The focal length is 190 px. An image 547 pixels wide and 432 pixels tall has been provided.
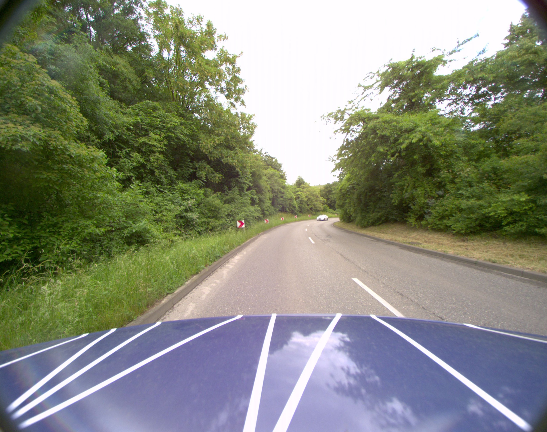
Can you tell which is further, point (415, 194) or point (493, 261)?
point (415, 194)

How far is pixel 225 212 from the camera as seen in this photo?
12.6 metres

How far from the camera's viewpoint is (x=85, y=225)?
4388 millimetres

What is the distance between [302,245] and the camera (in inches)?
430

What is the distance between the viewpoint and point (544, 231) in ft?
18.5

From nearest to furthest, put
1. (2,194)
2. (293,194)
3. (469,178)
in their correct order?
(2,194) → (469,178) → (293,194)

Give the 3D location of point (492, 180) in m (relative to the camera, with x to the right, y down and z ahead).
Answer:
(9.29, -1.60, 8.17)

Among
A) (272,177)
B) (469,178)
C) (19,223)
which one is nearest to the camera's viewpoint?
(19,223)

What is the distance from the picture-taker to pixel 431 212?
9.41 metres

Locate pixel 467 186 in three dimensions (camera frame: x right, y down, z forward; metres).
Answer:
(8.55, -1.41, 8.52)

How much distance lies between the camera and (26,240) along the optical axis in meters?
3.47

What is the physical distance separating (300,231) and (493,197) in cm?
1360

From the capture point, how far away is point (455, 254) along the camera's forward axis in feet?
21.5

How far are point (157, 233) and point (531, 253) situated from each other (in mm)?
12237

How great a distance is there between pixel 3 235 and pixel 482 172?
47.7 feet

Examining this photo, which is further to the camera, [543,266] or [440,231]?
[440,231]

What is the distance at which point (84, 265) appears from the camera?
481 cm

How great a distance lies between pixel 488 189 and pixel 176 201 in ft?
42.2

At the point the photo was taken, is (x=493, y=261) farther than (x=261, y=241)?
No

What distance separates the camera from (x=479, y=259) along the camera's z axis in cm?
578

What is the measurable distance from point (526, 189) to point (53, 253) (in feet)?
39.8

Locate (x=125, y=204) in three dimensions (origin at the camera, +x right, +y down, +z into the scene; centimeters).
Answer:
(-356, -32, 458)

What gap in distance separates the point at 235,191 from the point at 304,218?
3196 cm
